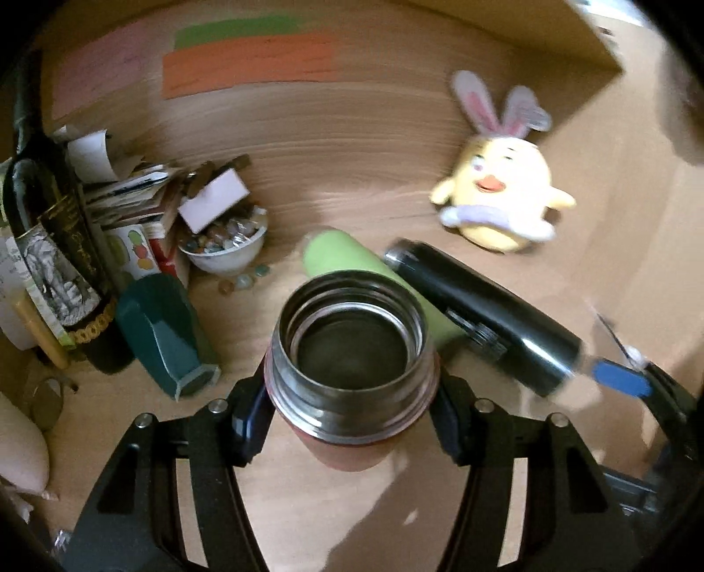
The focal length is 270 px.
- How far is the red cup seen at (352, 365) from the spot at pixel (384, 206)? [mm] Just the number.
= 360
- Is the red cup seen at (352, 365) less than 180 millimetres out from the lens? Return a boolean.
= true
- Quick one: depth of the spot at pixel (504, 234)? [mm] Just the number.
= 320
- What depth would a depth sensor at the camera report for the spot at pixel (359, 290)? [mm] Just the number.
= 90
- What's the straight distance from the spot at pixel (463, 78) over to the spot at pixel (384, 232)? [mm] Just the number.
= 279
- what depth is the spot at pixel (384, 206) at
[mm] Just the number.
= 413
